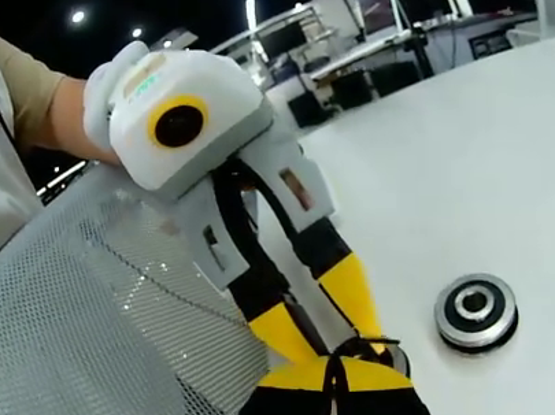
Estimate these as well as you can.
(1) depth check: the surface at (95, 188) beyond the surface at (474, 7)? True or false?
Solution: false
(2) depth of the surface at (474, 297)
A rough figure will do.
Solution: 11cm
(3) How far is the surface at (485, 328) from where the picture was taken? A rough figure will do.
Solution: 10cm
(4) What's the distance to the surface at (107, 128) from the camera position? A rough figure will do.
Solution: 13cm
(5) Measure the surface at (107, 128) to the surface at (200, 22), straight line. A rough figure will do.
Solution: 438cm
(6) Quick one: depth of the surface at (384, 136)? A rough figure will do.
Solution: 38cm
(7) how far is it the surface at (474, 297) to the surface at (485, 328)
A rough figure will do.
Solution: 2cm
